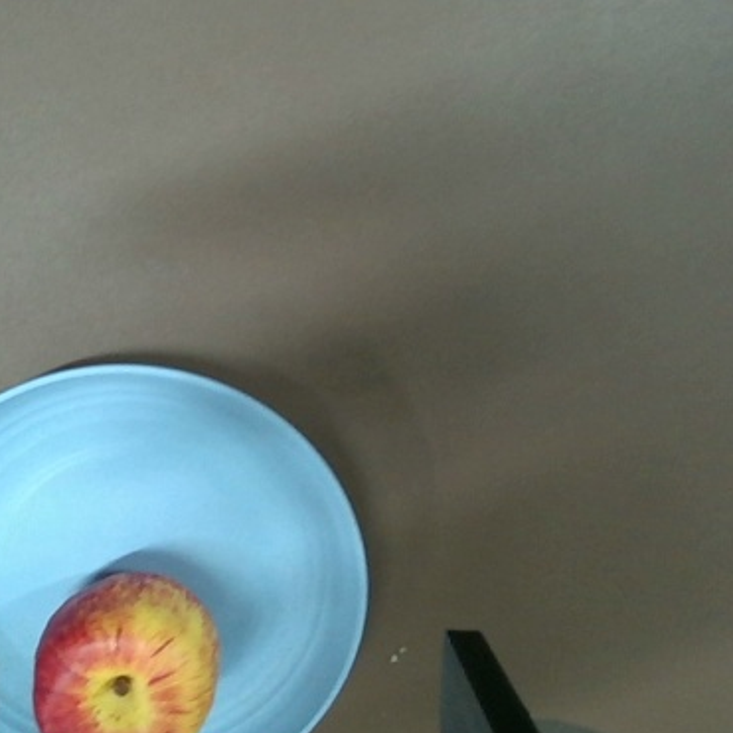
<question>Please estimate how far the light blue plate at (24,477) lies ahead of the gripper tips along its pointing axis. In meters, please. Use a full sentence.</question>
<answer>In the gripper's forward direction, the gap from the tips to the light blue plate at (24,477) measures 0.153m.</answer>
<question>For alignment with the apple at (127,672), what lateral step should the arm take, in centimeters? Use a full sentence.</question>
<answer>The lateral move that lines the hand up with the apple at (127,672) is 4.1cm left.</answer>
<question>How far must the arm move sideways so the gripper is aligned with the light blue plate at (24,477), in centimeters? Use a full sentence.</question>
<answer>The lateral move that lines the hand up with the light blue plate at (24,477) is 9.0cm left.</answer>
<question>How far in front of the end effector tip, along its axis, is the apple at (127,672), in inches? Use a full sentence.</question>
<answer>The gripper's remaining advance to be level with the apple at (127,672) is 4.3in.</answer>
